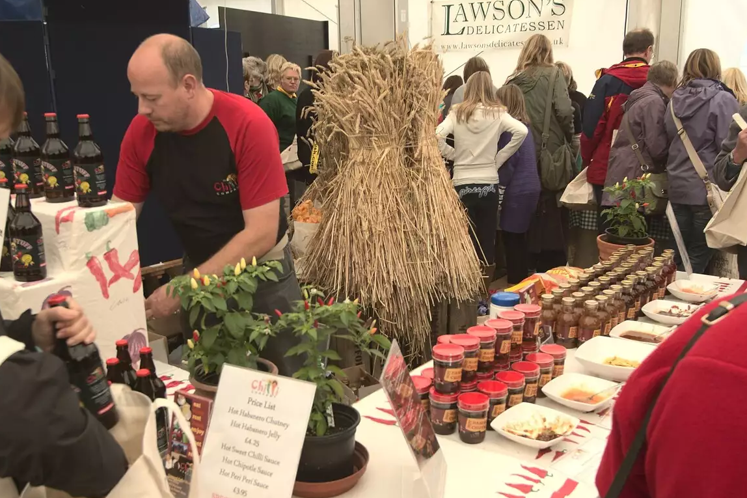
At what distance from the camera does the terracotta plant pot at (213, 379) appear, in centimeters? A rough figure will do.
~163 centimeters
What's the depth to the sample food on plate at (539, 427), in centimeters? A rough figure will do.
~180 centimeters
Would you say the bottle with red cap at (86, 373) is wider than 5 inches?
no
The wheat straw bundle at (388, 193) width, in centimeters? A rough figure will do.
~46 centimeters
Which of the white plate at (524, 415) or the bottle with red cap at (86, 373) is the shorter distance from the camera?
the bottle with red cap
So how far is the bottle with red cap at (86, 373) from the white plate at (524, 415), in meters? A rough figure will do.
~0.87 meters
